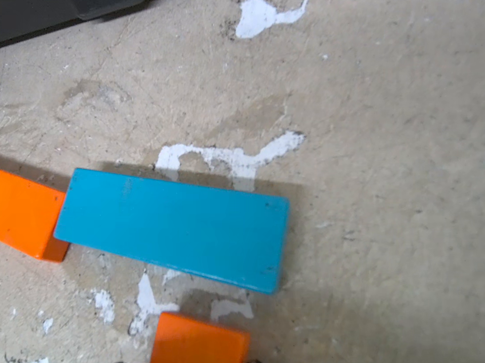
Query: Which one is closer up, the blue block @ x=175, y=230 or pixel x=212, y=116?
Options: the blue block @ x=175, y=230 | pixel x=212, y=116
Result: the blue block @ x=175, y=230
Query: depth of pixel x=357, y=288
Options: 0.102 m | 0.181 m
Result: 0.102 m
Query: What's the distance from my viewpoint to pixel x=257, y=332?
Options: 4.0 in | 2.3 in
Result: 4.0 in
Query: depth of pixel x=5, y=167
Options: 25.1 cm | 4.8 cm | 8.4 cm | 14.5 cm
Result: 14.5 cm
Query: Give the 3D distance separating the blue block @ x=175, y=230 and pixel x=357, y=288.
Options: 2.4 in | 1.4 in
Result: 2.4 in
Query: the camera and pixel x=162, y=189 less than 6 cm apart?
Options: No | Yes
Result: No
